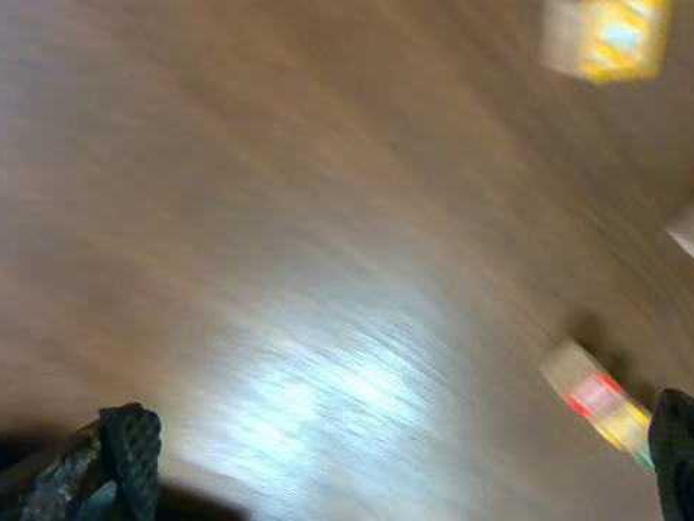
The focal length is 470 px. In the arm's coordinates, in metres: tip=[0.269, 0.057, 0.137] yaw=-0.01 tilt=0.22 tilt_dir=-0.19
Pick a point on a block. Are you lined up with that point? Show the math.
Block: at (602, 34)
Where the gripper would land: (321, 183)
Error right in the picture ≈ 0.113 m
Error up in the picture ≈ 0.067 m
Picture right, in the arm's axes = (cos(yaw), sin(yaw)) = (cos(-0.01), sin(-0.01)) = (1.000, -0.010)
Picture up, in the arm's axes = (-sin(yaw), cos(yaw)) = (0.010, 1.000)
Move = error right × picture right + error up × picture up = 0.113 × (1.000, -0.010) + 0.067 × (0.010, 1.000) = (0.114, 0.066) m
New position = tip + move = (0.269, 0.057) + (0.114, 0.066) = (0.383, 0.123) m
Distance to move = √(0.114² + 0.066²) = 0.132 m
Lined up (within 0.02 m)? 0.132 ≥ 0.02, so no
